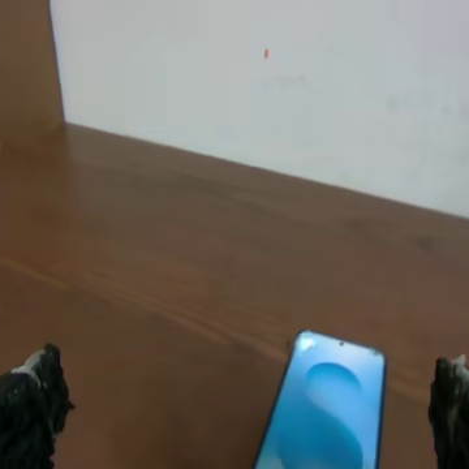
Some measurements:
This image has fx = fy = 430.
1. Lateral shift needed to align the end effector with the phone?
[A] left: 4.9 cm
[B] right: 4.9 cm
[B] right: 4.9 cm
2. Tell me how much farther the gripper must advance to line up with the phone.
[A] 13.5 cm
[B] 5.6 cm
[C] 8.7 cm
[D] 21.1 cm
[A] 13.5 cm
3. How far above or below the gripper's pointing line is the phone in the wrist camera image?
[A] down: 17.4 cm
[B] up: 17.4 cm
[A] down: 17.4 cm
